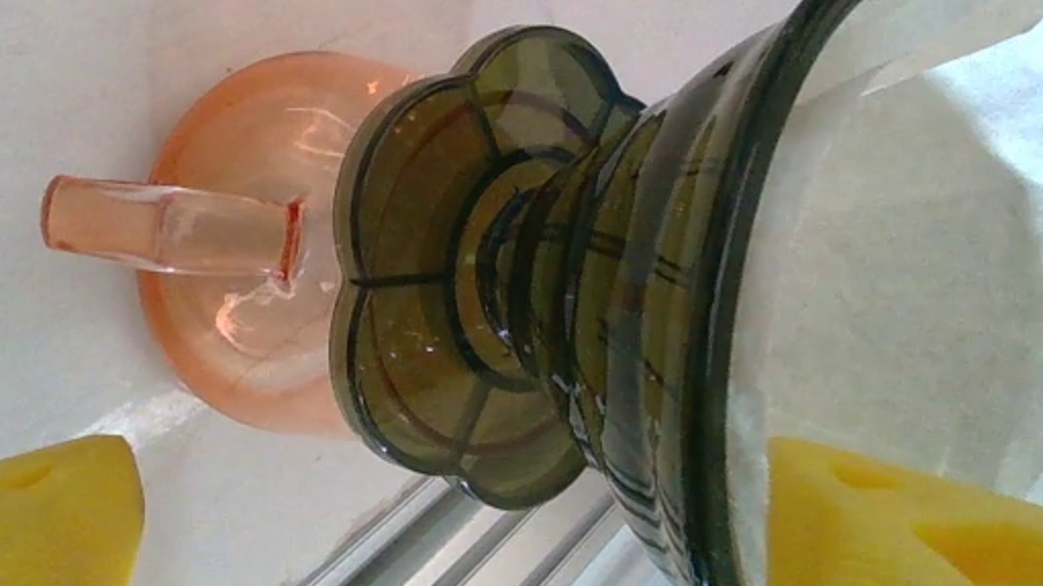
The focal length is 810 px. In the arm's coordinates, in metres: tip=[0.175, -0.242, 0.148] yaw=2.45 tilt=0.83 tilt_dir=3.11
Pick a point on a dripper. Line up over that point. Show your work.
Dripper: pixel (590, 280)
Spot straight below the gripper: (85, 334)
Error right in the picture ~ 0.024 m
Error up in the picture ~ 0.021 m
Picture right, in the arm's axes = (cos(yaw), sin(yaw)) = (cos(2.45), sin(2.45)) = (-0.770, 0.638)
Picture up, in the arm's axes = (-sin(yaw), cos(yaw)) = (-0.638, -0.770)
Move = error right * picture right + error up * picture up = 0.024 * (-0.770, 0.638) + 0.021 * (-0.638, -0.770) = (-0.032, -0.001) m
New position = tip + move = (0.175, -0.242) + (-0.032, -0.001) = (0.143, -0.243) m
Length of the move = sqrt((-0.032)**2 + (-0.001)**2) = 0.032 m
Lined up before the move (within 0.02 m)? 0.032 >= 0.02, so no
